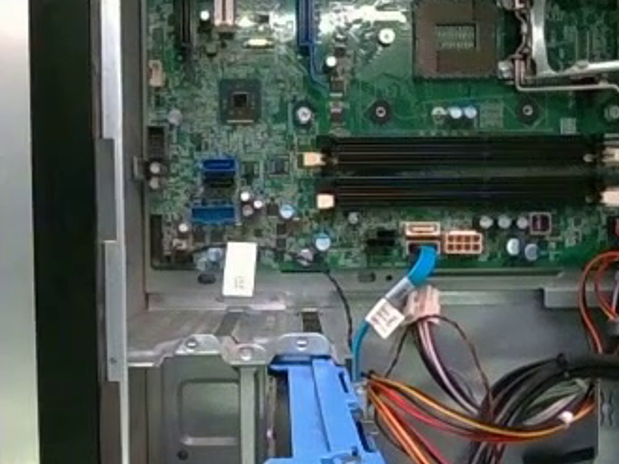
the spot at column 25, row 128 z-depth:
39.7 centimeters
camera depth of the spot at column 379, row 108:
38.2 centimeters
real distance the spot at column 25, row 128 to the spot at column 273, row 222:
14.5 centimeters
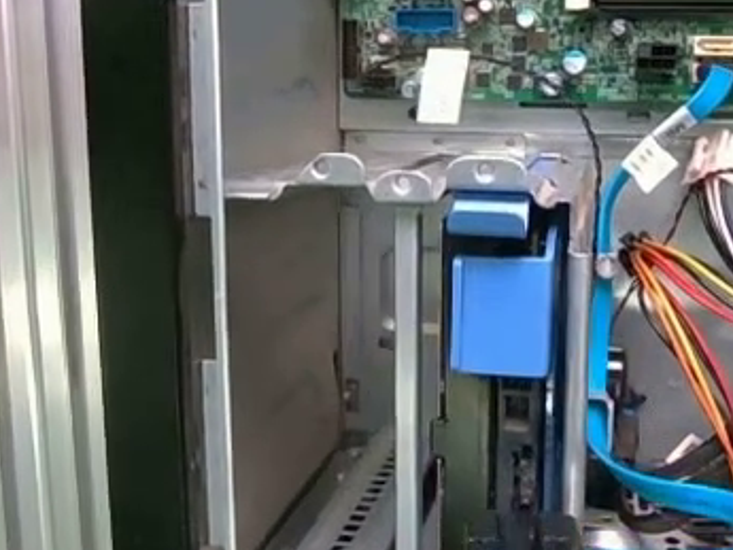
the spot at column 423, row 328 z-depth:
19.3 centimeters
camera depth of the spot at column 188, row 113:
18.0 centimeters
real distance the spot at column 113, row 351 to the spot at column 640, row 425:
22.3 centimeters
